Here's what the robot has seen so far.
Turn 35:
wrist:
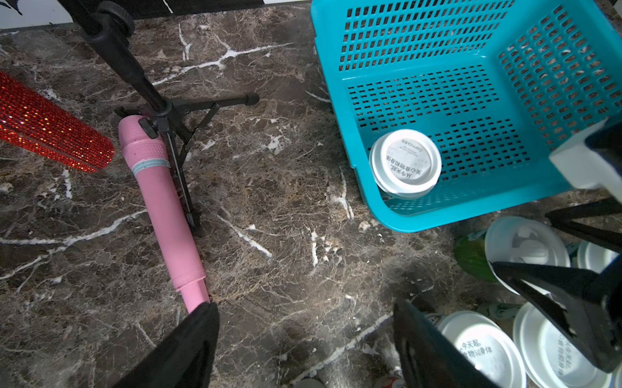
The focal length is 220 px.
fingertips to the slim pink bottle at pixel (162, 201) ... 22.0 centimetres
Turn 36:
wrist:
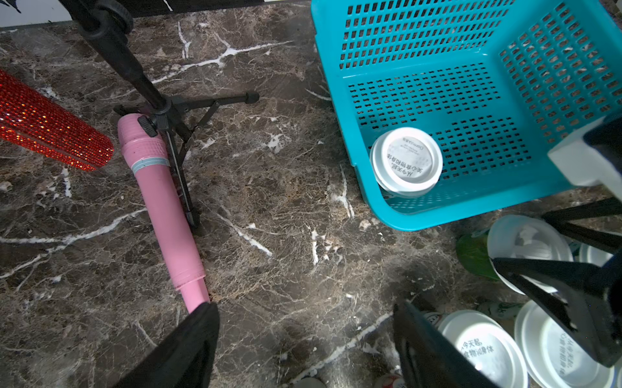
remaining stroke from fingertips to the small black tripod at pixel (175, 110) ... 17.7 centimetres
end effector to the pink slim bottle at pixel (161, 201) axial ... 14.7 centimetres
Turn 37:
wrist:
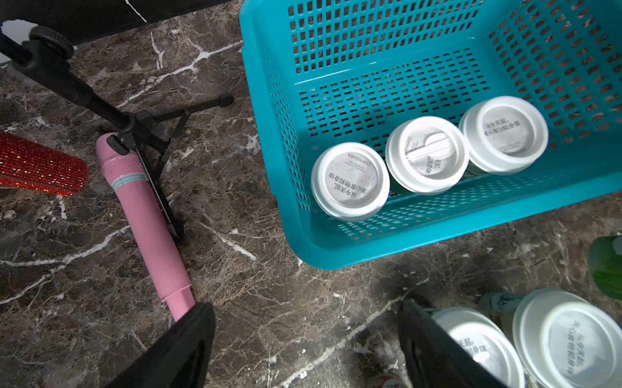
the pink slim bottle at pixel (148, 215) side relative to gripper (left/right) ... left
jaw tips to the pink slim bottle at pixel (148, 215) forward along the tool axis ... 14.7 centimetres
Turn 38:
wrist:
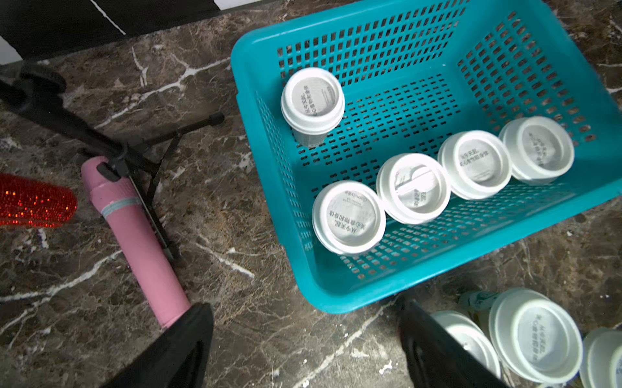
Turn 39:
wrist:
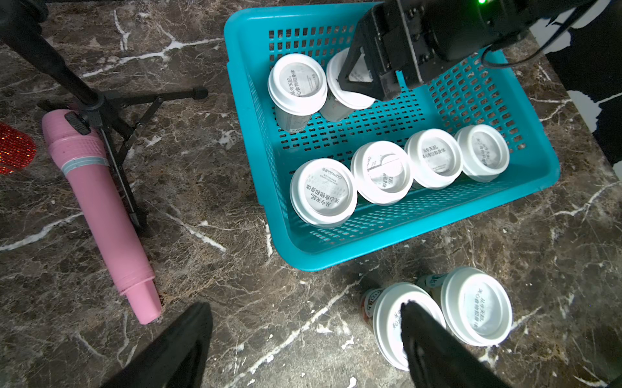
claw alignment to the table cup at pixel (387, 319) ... 7.6 centimetres to the right / 10.7 centimetres down
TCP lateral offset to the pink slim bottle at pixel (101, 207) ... 21.1 centimetres to the left
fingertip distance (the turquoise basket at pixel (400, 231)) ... 13.6 centimetres
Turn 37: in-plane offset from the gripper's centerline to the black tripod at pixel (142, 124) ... 17.2 centimetres to the left / 4.1 centimetres up
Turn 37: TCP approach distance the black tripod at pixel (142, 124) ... 17.1 centimetres
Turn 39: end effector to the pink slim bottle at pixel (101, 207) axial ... 13.0 centimetres
